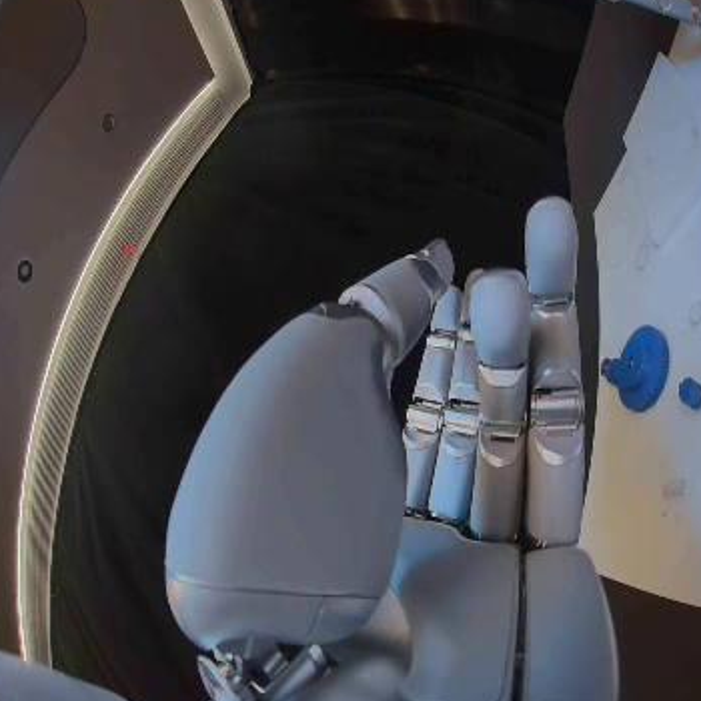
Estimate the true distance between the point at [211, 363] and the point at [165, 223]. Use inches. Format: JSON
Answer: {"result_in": 30.7}
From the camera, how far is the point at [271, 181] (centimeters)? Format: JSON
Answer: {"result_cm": 95.4}
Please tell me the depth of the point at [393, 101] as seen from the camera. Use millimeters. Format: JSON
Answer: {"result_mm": 948}
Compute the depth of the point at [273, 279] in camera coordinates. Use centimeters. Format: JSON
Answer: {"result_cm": 80.9}
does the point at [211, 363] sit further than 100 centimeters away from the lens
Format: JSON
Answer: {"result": false}
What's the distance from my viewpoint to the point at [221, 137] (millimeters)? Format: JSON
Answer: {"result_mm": 1207}
